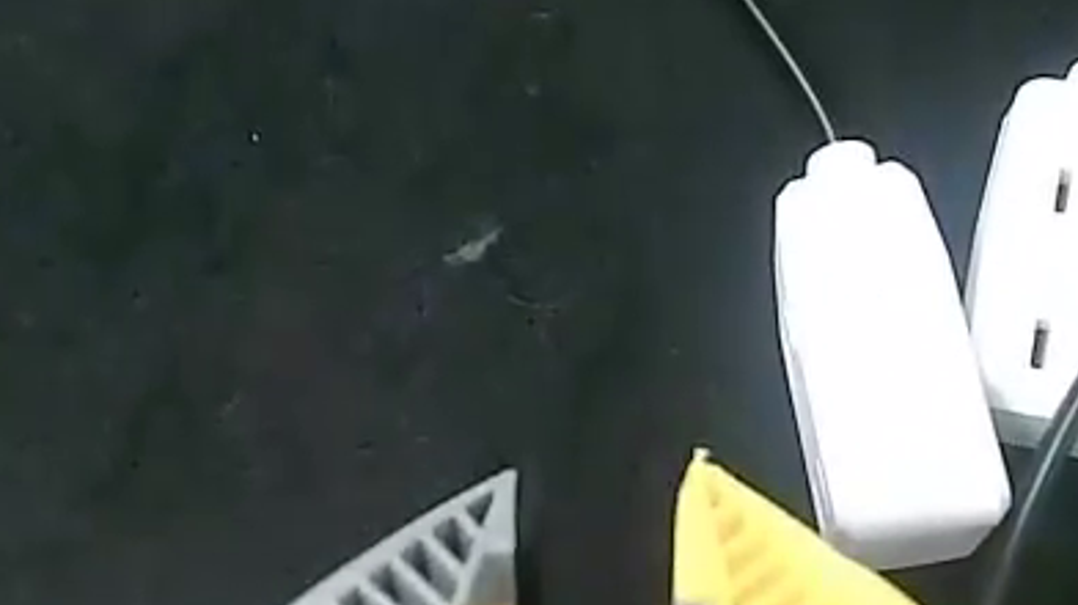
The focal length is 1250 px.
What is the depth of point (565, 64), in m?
0.191
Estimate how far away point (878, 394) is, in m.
0.145
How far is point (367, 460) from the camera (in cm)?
17.5
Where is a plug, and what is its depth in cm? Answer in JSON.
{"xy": [908, 479], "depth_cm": 14.2}
